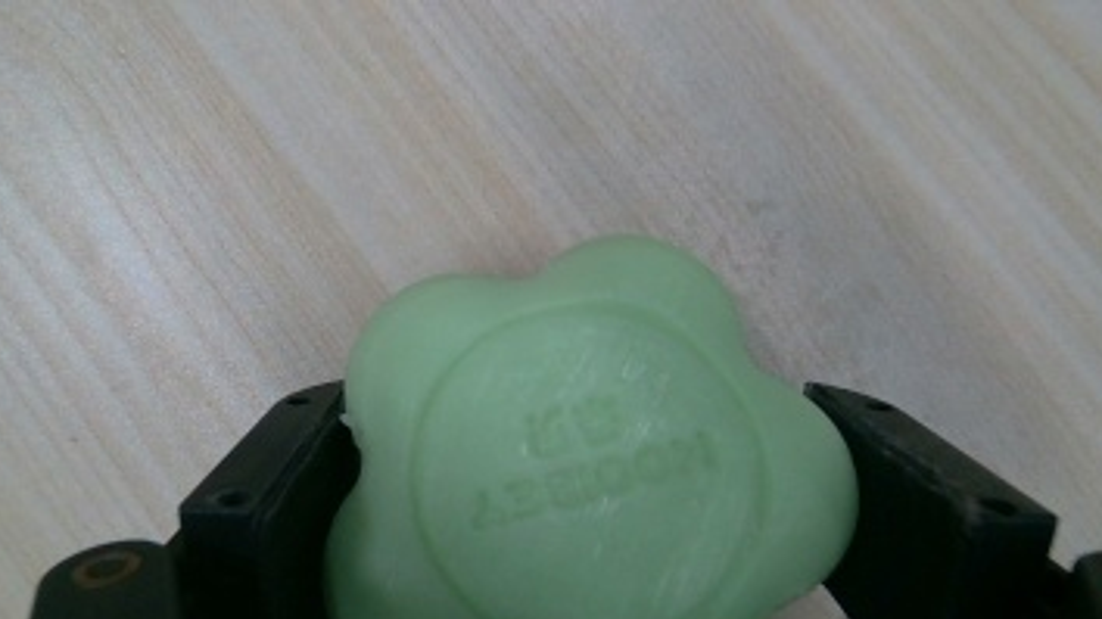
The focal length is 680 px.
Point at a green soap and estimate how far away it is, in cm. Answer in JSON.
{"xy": [599, 505], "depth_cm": 6.8}
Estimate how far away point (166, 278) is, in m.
0.114
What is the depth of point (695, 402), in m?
0.070
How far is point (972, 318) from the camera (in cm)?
11.6
